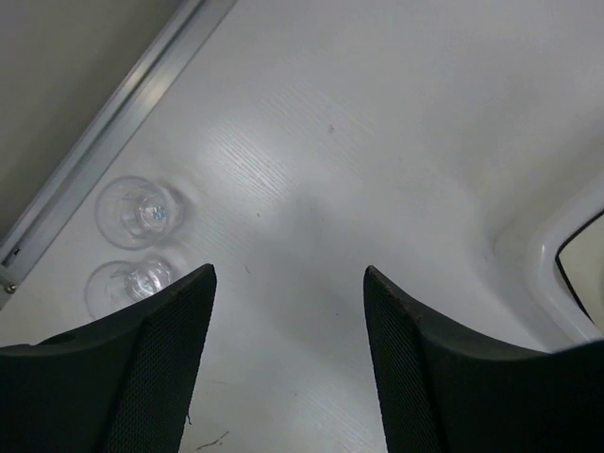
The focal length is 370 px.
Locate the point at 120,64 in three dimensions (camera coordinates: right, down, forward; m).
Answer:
(-0.186, -0.169, 0.376)

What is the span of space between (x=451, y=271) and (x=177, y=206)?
29.6cm

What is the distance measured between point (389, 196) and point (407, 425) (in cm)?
31.8

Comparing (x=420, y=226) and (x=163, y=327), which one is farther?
(x=420, y=226)

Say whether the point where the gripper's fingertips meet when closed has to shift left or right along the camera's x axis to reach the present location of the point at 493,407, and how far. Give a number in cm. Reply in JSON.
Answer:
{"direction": "right", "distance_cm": 3.4}

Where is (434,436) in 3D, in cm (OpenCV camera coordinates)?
(2.6, 4.1, 7.3)

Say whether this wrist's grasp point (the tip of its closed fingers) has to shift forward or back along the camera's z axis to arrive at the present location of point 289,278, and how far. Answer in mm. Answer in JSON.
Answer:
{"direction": "forward", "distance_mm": 241}

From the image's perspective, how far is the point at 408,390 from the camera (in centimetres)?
8.5

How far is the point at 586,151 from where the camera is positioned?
1.272ft

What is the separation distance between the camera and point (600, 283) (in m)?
0.38

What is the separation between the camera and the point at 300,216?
386 millimetres

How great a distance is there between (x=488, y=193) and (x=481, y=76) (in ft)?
0.40

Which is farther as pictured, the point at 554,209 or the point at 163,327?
the point at 554,209

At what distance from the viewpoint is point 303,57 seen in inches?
14.80

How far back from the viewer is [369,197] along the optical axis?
386 millimetres

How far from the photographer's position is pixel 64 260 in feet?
1.26

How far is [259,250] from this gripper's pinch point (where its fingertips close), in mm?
242

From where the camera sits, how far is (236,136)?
379 millimetres

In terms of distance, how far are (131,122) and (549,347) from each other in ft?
1.68

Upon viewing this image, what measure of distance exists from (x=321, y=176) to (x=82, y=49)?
0.824 ft

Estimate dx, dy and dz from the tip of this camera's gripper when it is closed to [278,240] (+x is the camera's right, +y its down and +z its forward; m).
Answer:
(-0.018, -0.006, 0.238)

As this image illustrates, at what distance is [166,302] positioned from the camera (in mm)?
102

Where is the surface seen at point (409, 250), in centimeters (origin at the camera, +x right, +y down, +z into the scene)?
(11.3, 2.2, 39.1)

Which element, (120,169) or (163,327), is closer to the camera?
(163,327)

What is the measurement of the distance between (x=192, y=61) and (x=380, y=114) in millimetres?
199
